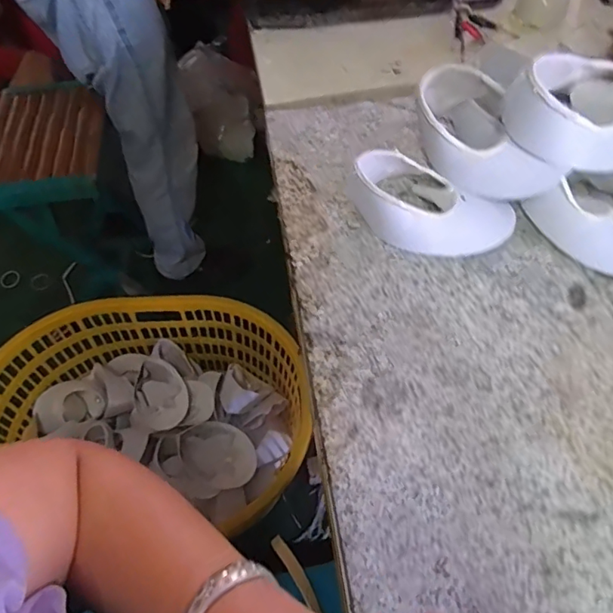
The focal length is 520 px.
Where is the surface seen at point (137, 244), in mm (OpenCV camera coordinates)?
(-489, -178, 1511)

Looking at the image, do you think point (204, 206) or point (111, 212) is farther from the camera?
point (204, 206)

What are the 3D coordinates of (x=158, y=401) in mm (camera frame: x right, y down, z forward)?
(-284, 183, 1005)

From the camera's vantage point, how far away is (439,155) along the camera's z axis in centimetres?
50.6

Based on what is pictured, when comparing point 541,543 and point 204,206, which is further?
point 204,206

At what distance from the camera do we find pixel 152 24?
919mm

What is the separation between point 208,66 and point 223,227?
480 millimetres

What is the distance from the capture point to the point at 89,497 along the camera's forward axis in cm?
31.7

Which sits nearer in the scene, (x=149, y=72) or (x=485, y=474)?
(x=485, y=474)

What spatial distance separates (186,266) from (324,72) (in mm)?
795

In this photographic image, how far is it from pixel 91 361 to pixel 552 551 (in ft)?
3.396

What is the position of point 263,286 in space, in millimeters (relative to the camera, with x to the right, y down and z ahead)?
(-112, -52, 1351)

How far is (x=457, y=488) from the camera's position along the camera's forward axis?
368mm

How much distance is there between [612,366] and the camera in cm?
42.2

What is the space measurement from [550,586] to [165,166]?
41.77 inches

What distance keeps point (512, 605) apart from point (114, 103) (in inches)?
40.45

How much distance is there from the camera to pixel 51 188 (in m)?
0.950

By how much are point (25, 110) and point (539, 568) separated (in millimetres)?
1240

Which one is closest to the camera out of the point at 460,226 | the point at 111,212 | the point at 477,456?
the point at 477,456

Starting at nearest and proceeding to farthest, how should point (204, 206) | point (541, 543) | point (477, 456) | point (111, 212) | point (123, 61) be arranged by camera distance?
point (541, 543) < point (477, 456) < point (123, 61) < point (111, 212) < point (204, 206)

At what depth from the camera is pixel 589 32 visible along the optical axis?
0.722 metres

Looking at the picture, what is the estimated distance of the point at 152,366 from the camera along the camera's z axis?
1082 mm

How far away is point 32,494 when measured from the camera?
11.25 inches
